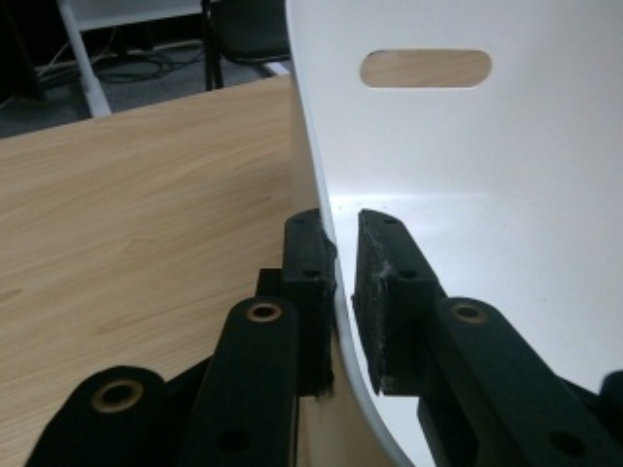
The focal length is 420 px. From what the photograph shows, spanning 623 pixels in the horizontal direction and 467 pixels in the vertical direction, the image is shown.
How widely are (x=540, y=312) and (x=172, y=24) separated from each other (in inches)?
83.81

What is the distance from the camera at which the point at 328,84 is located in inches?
10.46

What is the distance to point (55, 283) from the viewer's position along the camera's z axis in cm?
26.1

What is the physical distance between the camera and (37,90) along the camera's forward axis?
135.3 centimetres

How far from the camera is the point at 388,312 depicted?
0.08 m

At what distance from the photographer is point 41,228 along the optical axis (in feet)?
0.97

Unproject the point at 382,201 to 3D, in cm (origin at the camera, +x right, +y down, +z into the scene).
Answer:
(5.2, -2.3, 31.0)

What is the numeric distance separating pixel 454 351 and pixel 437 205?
0.26 meters

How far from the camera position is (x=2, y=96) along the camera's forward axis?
1.63 metres

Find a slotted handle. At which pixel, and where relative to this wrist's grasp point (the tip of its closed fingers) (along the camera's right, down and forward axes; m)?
(425,67), offset (0.131, -0.210, 0.403)

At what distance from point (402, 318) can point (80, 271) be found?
252mm

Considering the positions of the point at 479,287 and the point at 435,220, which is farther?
the point at 435,220

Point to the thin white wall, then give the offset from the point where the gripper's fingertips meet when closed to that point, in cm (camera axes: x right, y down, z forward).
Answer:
(520, 213), offset (14.0, -2.2, 18.7)

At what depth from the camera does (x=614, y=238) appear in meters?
0.24

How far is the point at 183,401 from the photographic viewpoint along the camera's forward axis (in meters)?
0.06

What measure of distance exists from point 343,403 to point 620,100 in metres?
0.25

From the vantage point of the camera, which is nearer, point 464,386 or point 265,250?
point 464,386

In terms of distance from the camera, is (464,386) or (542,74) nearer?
(464,386)

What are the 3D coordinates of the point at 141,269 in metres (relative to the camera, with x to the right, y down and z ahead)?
(-0.111, 0.023, 0.272)
